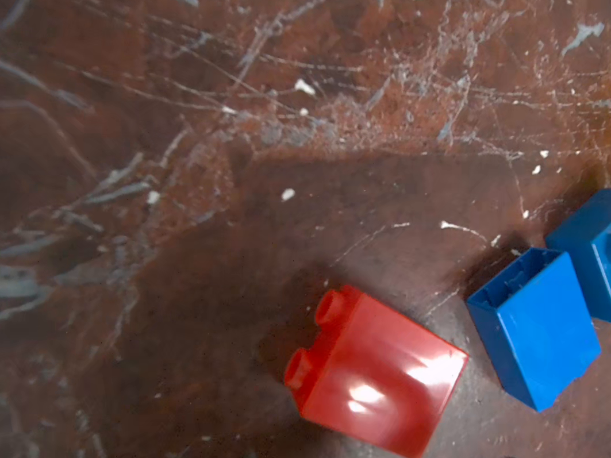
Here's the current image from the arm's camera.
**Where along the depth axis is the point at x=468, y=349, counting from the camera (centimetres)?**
Roughly 11.9 cm.

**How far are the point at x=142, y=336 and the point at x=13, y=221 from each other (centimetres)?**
~3.3 cm

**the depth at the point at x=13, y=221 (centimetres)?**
Its depth is about 9.3 cm.

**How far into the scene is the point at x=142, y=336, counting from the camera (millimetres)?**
That's 99 mm.

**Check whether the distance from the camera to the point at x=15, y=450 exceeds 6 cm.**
yes

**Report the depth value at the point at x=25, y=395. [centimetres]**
The depth is 9.4 cm.

